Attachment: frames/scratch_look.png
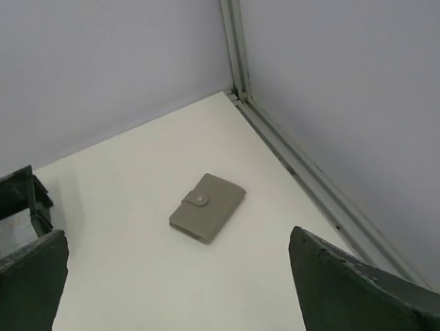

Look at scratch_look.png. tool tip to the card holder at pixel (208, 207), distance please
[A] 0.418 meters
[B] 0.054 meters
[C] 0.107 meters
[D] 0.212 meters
A
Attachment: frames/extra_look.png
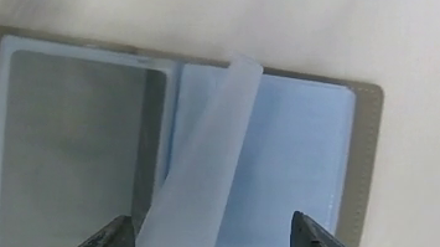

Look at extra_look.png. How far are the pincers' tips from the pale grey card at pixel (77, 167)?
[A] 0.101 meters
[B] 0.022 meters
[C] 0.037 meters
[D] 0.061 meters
D
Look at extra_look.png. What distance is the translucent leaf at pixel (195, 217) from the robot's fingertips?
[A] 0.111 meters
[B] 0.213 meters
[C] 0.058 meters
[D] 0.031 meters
D
